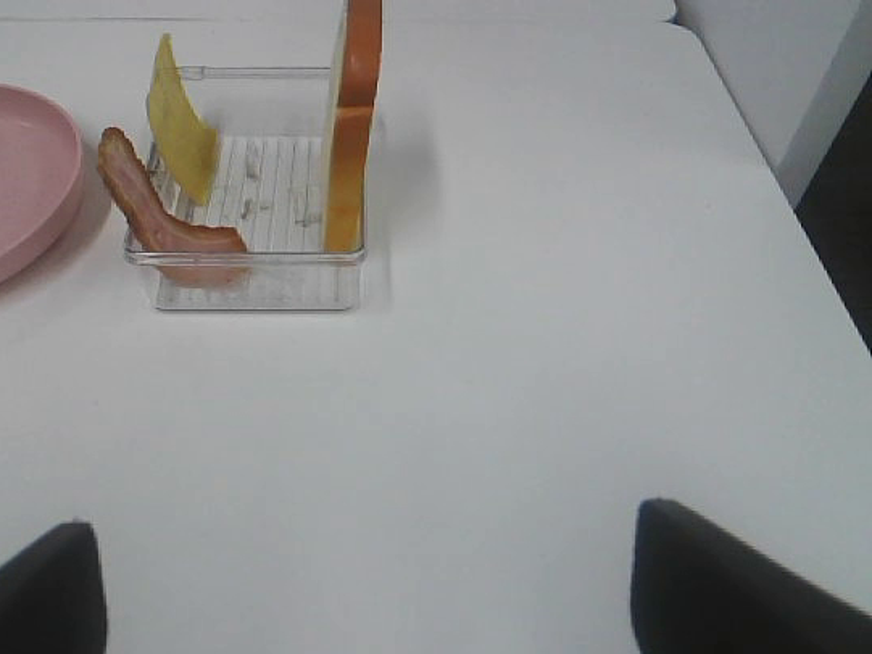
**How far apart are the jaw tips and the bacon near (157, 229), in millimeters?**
365

